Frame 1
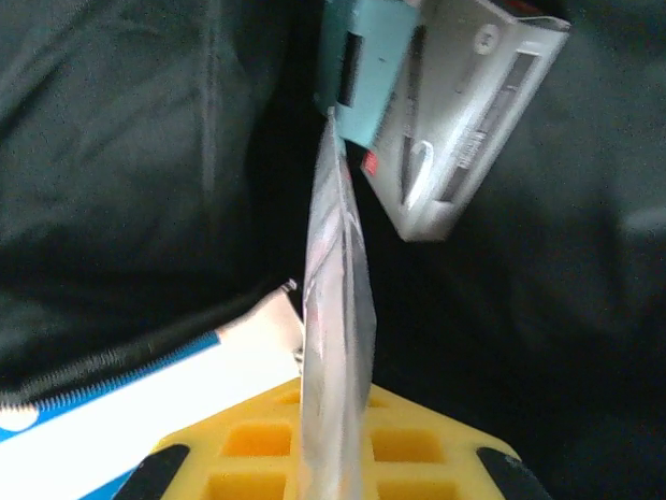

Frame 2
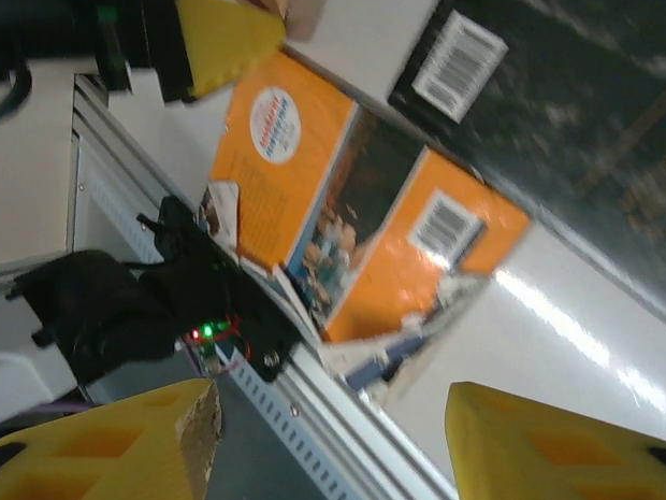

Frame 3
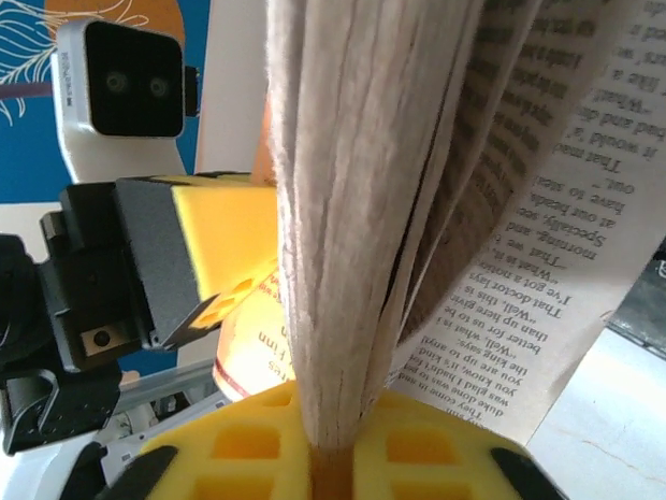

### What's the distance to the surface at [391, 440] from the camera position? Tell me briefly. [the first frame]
Depth: 73 mm.

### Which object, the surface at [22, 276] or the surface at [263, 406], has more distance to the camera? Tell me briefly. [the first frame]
The surface at [22, 276] is the farther one.

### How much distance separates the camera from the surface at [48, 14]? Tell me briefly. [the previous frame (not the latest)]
It's roughly 149 mm from the lens.

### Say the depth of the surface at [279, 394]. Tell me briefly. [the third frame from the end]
About 83 mm.

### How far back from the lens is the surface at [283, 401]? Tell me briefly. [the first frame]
Close to 80 mm.

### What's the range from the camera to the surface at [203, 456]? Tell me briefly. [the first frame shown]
The depth is 61 mm.

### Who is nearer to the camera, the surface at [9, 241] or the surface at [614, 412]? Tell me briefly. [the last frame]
The surface at [9, 241] is nearer the lens.

